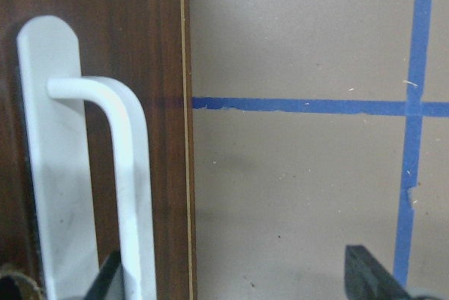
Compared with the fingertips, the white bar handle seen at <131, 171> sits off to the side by 4 centimetres left.
